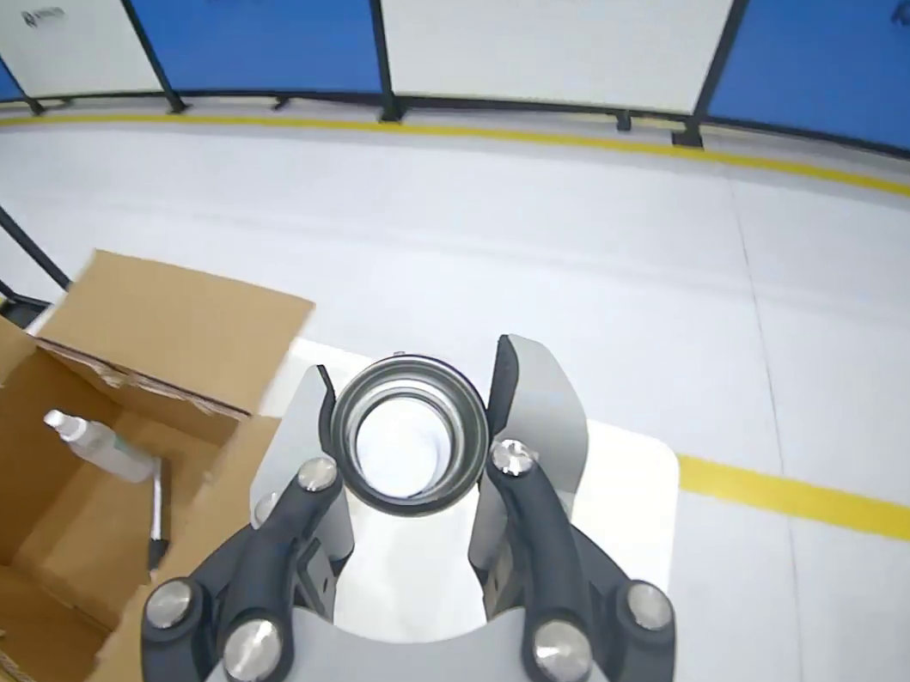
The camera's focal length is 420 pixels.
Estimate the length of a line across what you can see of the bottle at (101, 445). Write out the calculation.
Physical size ≈ 12.9 cm
Edges: (46, 416), (153, 473)
Size in the image = sqrt((153 - 46)^2 + (473 - 416)^2) = 121 px
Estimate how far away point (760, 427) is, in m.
1.105
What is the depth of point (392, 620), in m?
0.391
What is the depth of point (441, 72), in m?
2.032
